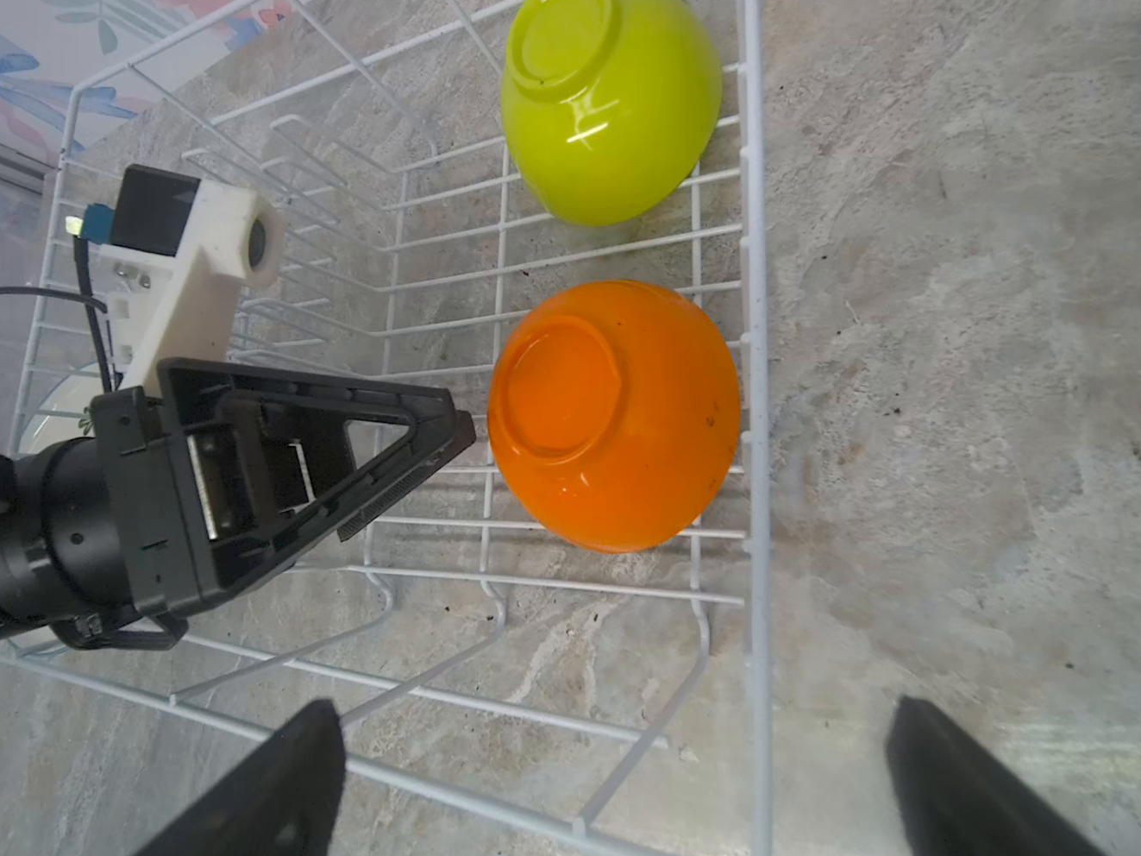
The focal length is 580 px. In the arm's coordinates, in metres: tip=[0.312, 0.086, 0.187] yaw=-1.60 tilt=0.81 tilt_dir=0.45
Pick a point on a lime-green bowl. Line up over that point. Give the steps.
Lime-green bowl: pixel (609, 94)
Spot straight below the gripper: (788, 618)
Error right in the image ≈ -0.046 m
Error up in the image ≈ 0.202 m
Image right, in the arm's axes = (cos(yaw), sin(yaw)) = (cos(-1.60), sin(-1.60)) = (-0.029, -1.000)
Image up, in the arm's axes = (-sin(yaw), cos(yaw)) = (1.000, -0.029)
Move = error right × image right + error up × image up = -0.046 × (-0.029, -1.000) + 0.202 × (1.000, -0.029) = (0.203, 0.040) m
Target = tip + move = (0.312, 0.086) + (0.203, 0.040) = (0.515, 0.126) m
Length of the move = √(0.203² + 0.040²) = 0.207 m
Lined up already (within 0.02 m)? 0.207 ≥ 0.02, so no
